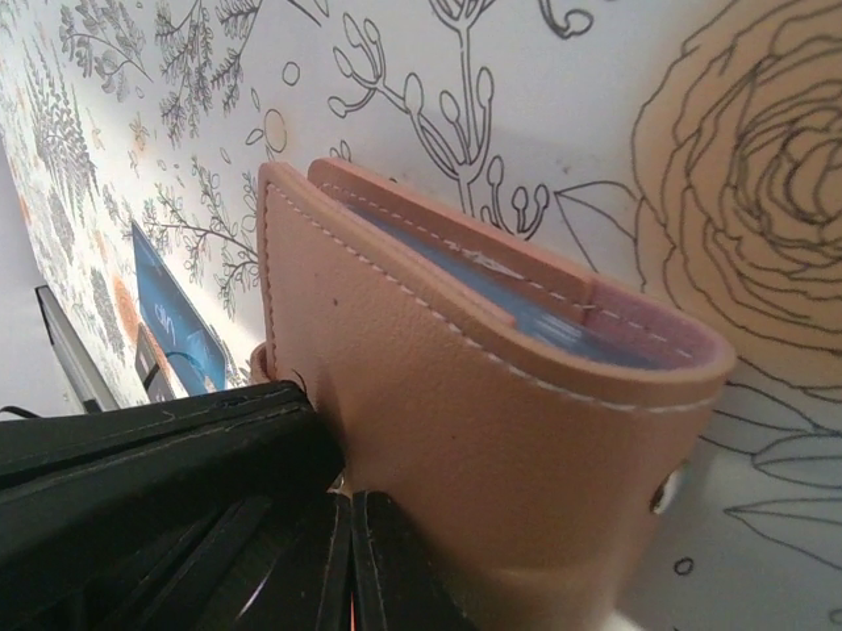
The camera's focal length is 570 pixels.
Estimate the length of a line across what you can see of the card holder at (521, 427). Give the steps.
True span ≈ 7.1 cm
Edges: (267, 327), (664, 507)
Span in pixels = √((664 - 267)² + (507 - 327)²) = 436 px
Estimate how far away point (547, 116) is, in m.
0.066
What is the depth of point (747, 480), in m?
0.060
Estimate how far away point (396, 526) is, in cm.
7.7
